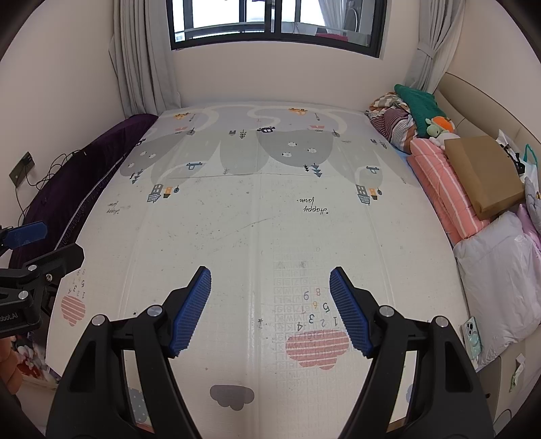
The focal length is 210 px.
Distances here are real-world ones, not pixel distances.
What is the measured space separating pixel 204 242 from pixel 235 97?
46.85 inches

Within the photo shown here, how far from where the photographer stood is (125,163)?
0.896 m

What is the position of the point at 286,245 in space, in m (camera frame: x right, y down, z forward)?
(0.049, 0.083, 0.610)

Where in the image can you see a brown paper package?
(484,172)

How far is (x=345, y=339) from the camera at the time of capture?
437 mm

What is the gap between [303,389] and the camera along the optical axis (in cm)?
35.9

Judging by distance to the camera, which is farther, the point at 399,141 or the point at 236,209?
the point at 399,141

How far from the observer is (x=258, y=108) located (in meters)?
1.245

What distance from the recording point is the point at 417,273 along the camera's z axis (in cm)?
54.4

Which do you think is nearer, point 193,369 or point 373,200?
point 193,369

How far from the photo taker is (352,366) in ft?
1.275

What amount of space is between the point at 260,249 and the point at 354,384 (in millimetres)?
463

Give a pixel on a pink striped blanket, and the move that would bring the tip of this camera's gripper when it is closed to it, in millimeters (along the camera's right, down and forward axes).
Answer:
(440,182), offset (732, -185, 537)

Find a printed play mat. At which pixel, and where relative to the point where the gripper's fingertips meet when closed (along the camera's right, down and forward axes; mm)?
[237,216], offset (-106, -39, 538)

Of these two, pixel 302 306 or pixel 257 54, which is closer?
pixel 302 306

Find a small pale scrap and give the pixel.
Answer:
[517,370]

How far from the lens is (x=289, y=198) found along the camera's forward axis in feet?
2.366

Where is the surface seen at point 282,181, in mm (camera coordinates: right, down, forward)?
(46, -136, 774)

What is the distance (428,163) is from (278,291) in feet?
2.843

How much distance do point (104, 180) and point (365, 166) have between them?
1285 mm

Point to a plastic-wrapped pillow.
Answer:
(497, 280)

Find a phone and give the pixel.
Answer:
(471, 336)

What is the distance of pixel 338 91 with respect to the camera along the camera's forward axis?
4.085 feet
